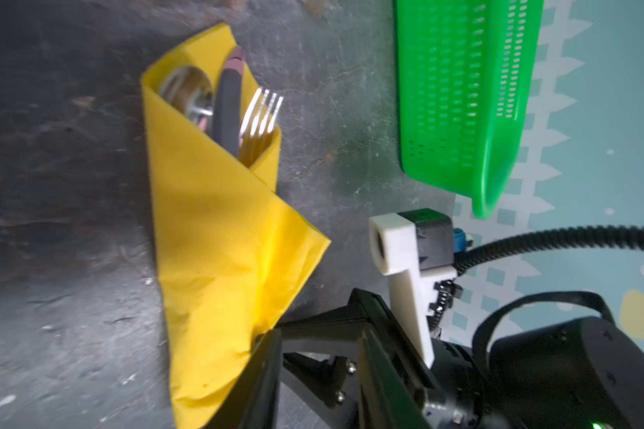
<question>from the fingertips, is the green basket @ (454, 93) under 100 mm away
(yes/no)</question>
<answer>no</answer>
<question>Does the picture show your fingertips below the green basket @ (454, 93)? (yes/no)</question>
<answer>yes</answer>
